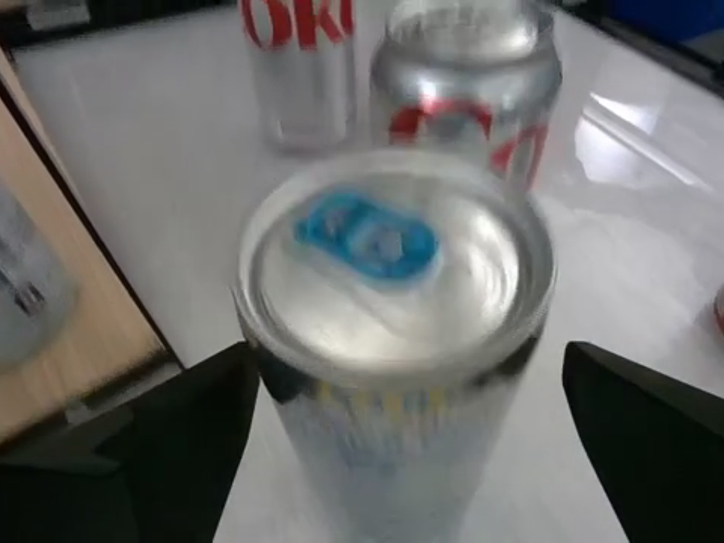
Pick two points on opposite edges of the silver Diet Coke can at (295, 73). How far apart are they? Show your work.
Physical size ≈ 5.8 cm
Opposite edges: (254, 75), (353, 72)
Size in pixels = √((353 - 254)² + (75 - 72)²) = 99 px
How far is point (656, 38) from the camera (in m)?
2.226
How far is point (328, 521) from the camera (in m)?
0.175
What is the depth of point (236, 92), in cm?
37.1
